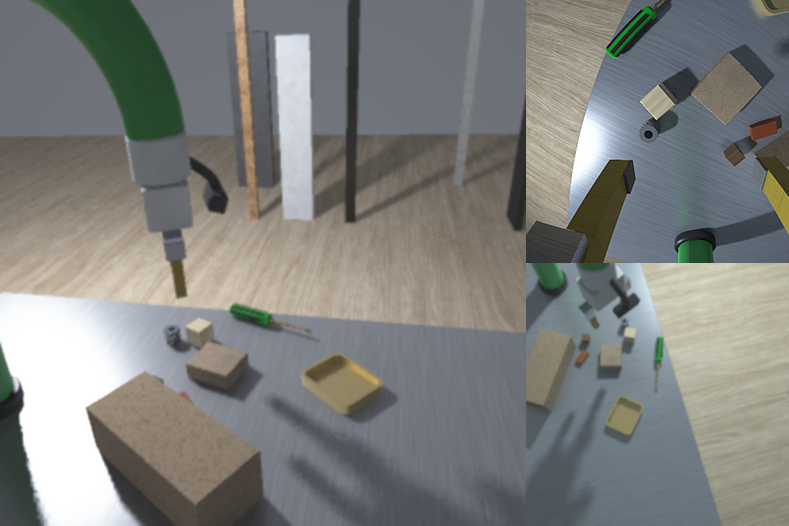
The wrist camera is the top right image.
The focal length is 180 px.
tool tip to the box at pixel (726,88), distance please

I estimate 12.7 cm.

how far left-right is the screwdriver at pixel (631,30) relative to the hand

6.6 cm left, roughly.

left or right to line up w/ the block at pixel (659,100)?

Left, judging by the image.

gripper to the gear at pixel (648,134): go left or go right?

The answer is left.

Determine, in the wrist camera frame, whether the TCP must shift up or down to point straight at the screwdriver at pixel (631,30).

Up, toward the screwdriver at pixel (631,30).

